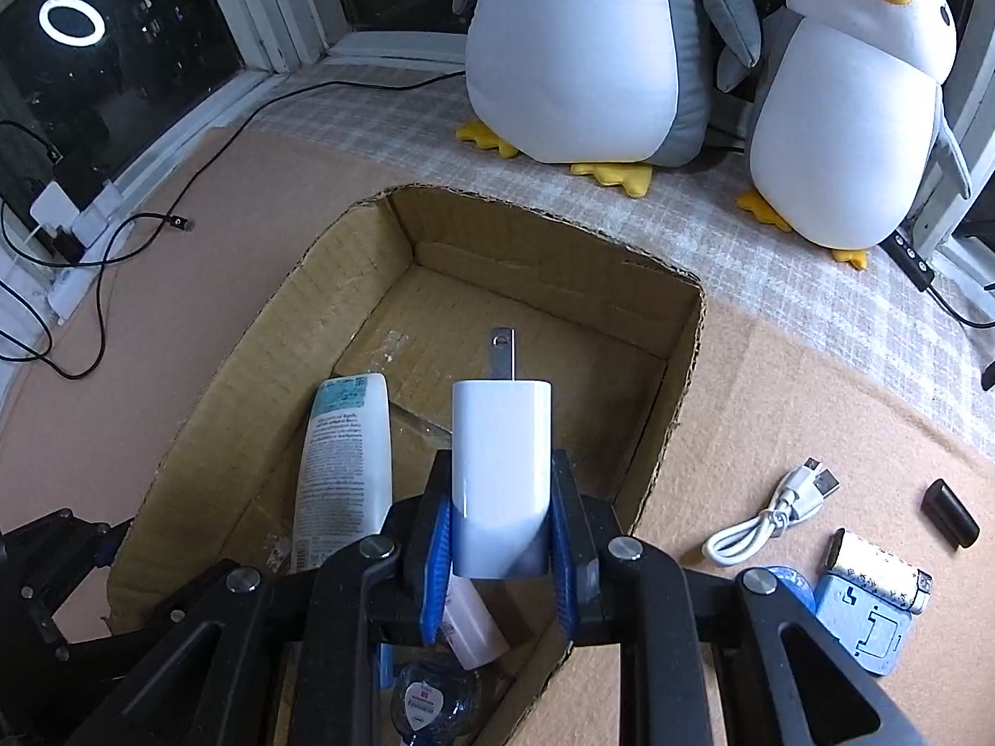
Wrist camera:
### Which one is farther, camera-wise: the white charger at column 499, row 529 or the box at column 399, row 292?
The box is the more distant one.

